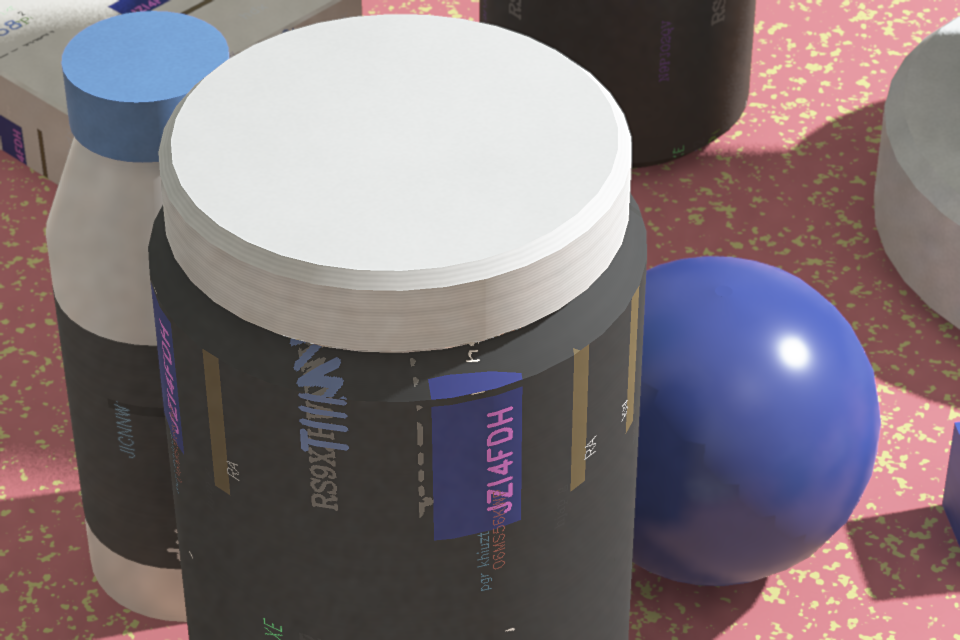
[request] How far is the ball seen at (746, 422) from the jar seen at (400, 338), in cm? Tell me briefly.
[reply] The ball seen at (746, 422) and the jar seen at (400, 338) are 13.6 cm apart.
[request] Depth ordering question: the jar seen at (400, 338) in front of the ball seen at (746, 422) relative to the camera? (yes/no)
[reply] yes
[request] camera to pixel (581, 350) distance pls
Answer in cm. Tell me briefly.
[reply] From where the picture was taken, pixel (581, 350) is about 37.5 cm away.
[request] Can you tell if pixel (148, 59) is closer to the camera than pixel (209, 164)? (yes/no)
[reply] no
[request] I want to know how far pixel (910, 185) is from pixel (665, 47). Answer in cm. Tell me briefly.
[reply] In the real scene, pixel (910, 185) and pixel (665, 47) are separated by 7.0 cm, point to point.
